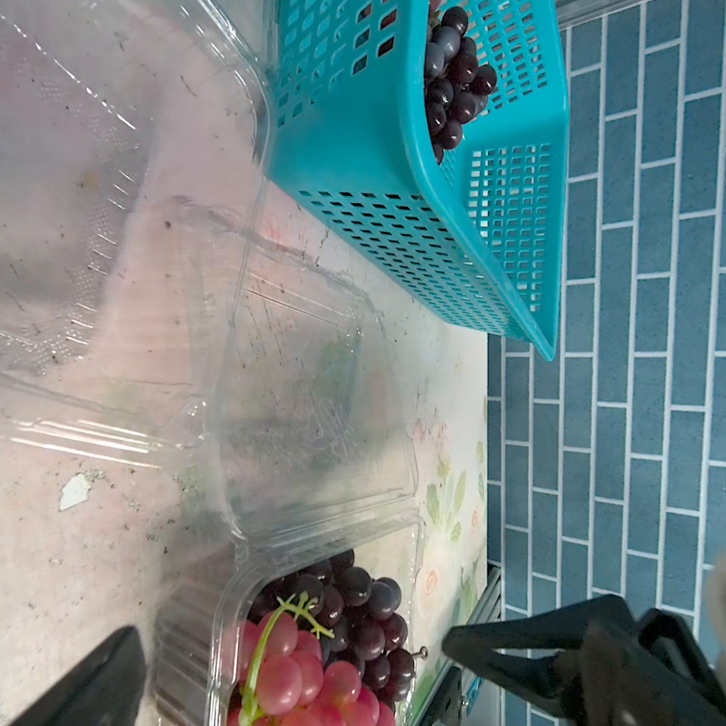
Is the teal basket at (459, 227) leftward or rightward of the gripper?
Horizontally, the teal basket at (459, 227) is offset from the gripper to the right.
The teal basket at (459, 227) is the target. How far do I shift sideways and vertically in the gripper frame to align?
To line the gripper up with the teal basket at (459, 227) in its own frame, it should move 41 millimetres to the right and 55 millimetres up.
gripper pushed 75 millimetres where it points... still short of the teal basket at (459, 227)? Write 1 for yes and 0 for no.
1
